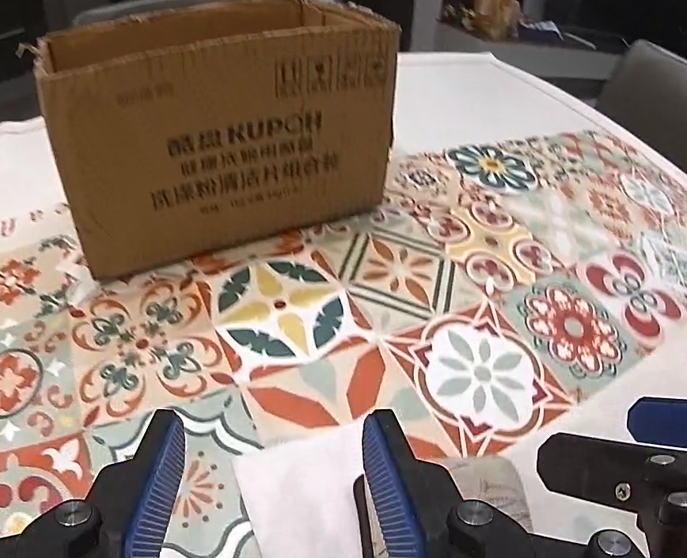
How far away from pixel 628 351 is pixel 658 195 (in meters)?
0.294

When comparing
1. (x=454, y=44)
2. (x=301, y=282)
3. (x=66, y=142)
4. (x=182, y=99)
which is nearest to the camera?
(x=66, y=142)

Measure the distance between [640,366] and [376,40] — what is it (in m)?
0.287

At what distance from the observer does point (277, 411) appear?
25.4cm

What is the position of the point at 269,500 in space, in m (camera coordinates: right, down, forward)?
(-0.033, 0.107, 0.215)

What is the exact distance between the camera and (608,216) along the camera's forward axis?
1.438ft

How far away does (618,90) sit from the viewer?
70.8cm

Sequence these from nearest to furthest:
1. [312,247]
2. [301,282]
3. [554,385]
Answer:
1. [554,385]
2. [301,282]
3. [312,247]

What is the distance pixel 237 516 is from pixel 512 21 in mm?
2785

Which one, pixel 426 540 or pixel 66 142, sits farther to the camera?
pixel 66 142

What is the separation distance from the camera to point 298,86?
0.287m

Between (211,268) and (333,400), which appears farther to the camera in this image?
(211,268)

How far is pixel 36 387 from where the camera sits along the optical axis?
9.54 inches

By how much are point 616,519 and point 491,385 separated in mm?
114

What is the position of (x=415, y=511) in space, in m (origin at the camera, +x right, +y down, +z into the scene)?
(0.015, 0.043, 0.084)

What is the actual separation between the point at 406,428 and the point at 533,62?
9.157 ft

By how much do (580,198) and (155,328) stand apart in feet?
1.367

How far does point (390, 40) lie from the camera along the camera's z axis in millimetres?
296

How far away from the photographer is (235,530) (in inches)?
7.99

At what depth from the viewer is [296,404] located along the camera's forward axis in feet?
0.847

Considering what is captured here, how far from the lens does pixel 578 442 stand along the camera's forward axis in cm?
12.8

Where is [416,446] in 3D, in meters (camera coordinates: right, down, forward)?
(0.040, 0.087, 0.245)

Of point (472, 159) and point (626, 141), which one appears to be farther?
point (626, 141)
